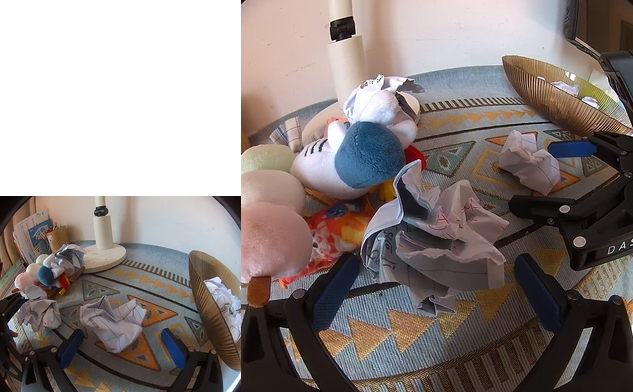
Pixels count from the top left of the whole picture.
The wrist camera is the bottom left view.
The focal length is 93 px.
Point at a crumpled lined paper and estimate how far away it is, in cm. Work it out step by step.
Position in the image: (111, 324)
Edge pixels: (99, 300), (135, 339)
Span in pixels = √((135 − 99)² + (339 − 300)²) = 53 px
Actual span ≈ 5.3 cm
Distance from the camera = focal length × actual span / span in pixels = 93 × 5.3 / 53 = 9.3 cm
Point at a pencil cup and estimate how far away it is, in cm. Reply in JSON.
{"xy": [57, 236], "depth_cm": 22.4}
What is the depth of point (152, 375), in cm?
7.3
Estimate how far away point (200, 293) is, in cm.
7.0
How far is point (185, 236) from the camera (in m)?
0.146
